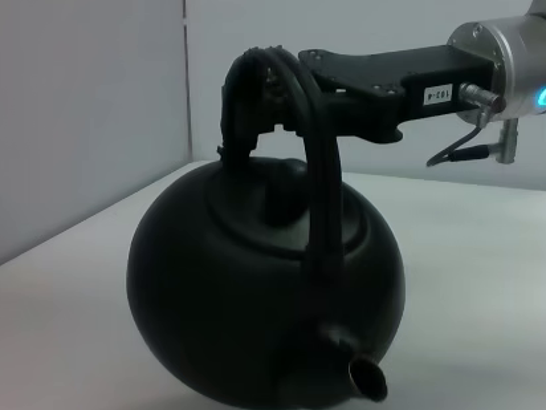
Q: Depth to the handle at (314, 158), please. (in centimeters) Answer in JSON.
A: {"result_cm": 31.8}
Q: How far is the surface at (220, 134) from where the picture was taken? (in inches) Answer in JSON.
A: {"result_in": 36.5}
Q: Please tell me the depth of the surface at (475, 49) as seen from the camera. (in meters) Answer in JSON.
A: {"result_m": 0.416}
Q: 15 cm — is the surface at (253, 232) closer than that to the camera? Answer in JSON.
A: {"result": false}
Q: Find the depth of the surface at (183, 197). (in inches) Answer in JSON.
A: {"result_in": 14.1}
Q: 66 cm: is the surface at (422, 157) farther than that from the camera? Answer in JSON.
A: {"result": true}
